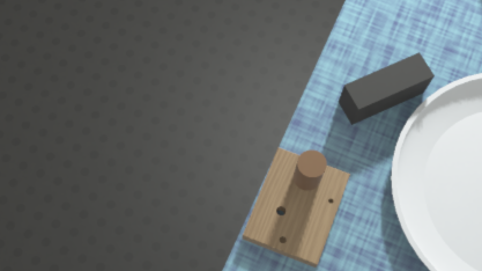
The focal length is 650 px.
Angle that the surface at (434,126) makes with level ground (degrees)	18°
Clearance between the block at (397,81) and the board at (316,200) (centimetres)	5.1 cm
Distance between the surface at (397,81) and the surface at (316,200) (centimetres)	12.9 cm
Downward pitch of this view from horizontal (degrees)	67°
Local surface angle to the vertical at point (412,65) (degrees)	90°
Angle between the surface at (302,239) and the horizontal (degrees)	0°
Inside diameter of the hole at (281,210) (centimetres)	0.8 cm
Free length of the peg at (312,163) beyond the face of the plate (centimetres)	3.4 cm
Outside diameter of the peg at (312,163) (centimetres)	2.4 cm
